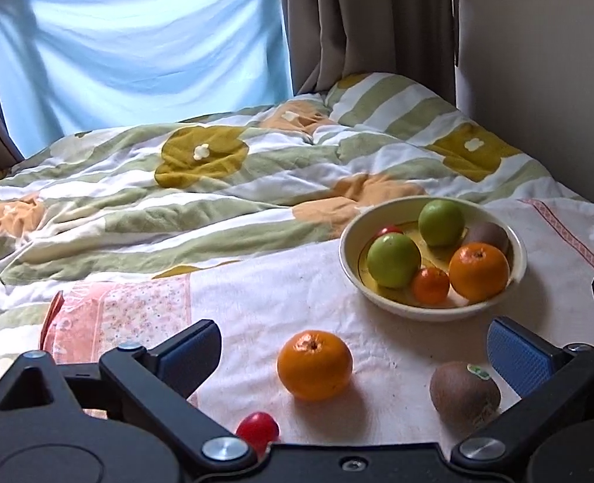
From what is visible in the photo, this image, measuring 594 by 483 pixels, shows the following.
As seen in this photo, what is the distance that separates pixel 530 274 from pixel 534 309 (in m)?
0.053

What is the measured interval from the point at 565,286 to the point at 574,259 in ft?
0.174

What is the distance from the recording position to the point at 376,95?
1.220 metres

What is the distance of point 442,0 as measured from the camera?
1.299 m

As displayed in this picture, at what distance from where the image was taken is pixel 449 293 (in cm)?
41.6

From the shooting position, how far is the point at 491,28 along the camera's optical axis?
118.8 cm

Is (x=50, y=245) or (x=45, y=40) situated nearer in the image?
(x=50, y=245)

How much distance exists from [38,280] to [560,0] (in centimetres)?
143.9

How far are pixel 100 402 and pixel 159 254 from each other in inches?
31.24

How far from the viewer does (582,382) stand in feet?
0.242

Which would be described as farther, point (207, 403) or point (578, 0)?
point (578, 0)

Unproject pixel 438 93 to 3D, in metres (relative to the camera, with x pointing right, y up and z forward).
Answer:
(0.521, 0.558, 1.511)

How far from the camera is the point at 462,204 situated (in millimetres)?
494

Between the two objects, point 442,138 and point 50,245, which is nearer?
point 50,245

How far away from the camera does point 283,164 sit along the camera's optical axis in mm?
981

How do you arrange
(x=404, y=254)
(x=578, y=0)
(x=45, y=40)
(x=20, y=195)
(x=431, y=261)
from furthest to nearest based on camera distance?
(x=45, y=40) → (x=20, y=195) → (x=578, y=0) → (x=431, y=261) → (x=404, y=254)

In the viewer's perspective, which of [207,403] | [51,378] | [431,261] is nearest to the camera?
[51,378]

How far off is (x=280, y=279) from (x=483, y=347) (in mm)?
225

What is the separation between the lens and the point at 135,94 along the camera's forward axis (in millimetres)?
1487

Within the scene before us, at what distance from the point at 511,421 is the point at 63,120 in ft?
5.776

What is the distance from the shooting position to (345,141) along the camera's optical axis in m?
1.034

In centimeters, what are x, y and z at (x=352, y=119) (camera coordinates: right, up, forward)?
(16.1, 36.0, 125.0)

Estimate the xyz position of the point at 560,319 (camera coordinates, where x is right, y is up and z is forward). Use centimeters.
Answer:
(25.7, -8.0, 37.0)
